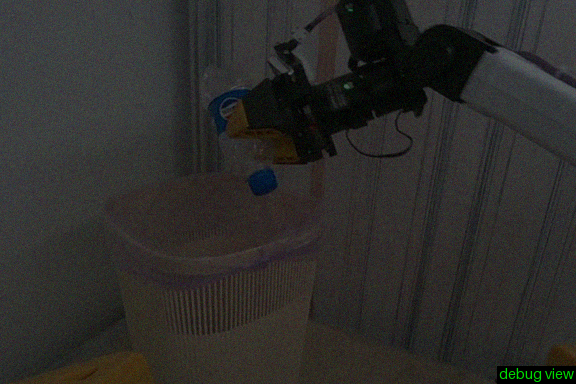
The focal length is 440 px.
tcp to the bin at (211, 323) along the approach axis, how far 31.0 cm.
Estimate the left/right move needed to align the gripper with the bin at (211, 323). 14.6 cm to the left.
